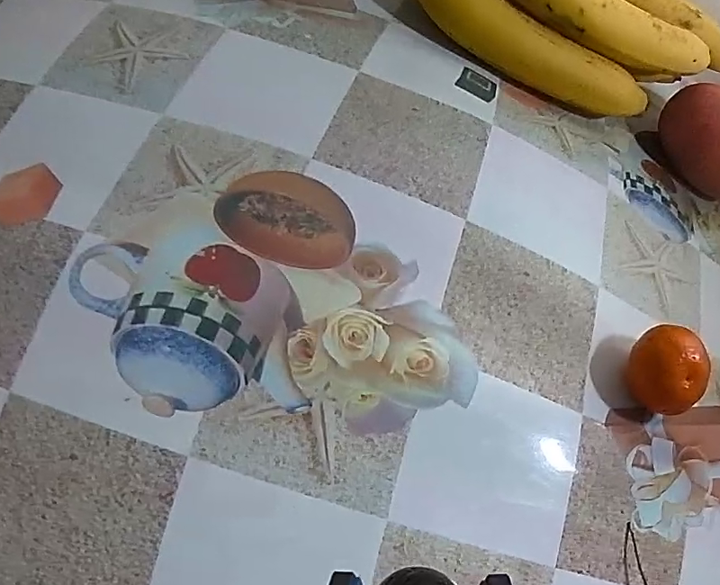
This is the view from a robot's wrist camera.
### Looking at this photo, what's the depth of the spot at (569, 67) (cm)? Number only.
26.4

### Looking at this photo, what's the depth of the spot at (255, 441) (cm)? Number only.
16.7

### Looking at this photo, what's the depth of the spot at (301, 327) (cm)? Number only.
18.7

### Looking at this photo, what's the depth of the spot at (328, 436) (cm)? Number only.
17.4

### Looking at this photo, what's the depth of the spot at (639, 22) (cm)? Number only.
24.7

